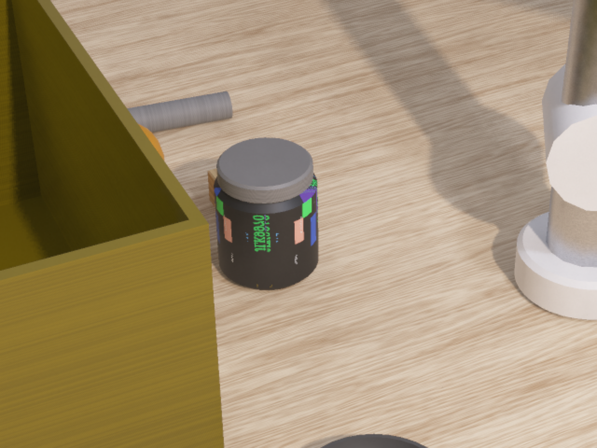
Input: Please compare point (48, 61) and point (355, 137) and say which is nearer to the camera. Tell me briefly.
Output: point (48, 61)
Input: distance from camera to the jar seen at (267, 213) (centimetres)? Tell me briefly.
Output: 100.5 cm, roughly.
Input: What distance is point (6, 194) from the camera at (centimetres)? Answer in a sentence.
Output: It's about 114.4 cm away.
Input: Need depth of point (33, 85) from the camera. Measure in centimetres. Tell me briefly.
Output: 106.5 cm, roughly.
Input: Along the viewing direction, how far away is point (113, 276) (centimetres)? Answer in a sentence.
Output: I'd say 73.4 cm.
Input: Which of point (163, 217) or point (229, 409) is the shorter distance from the camera? Tell me briefly.
Output: Going with point (163, 217).
Input: For the log: distance between the jar seen at (267, 213) and point (48, 61) (centimetres)? Answer in a sentence.
Output: They're about 18.9 cm apart.
Input: Measure how far point (163, 217) and point (33, 85) are from each other. Measure in centimetres. Tell me briefly.
Output: Close to 31.3 cm.
